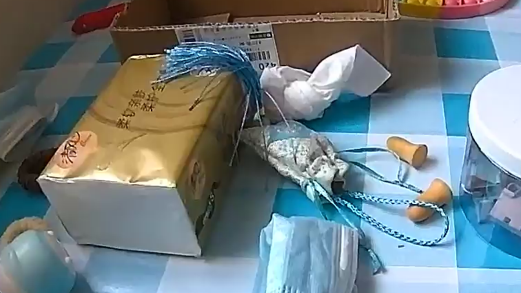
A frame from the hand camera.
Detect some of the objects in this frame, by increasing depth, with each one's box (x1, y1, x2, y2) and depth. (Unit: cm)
cardboard box: [39, 56, 243, 256], 26.2 cm
blue tassel: [159, 41, 262, 109], 32.1 cm
crumpled white tissue: [260, 45, 390, 120], 35.6 cm

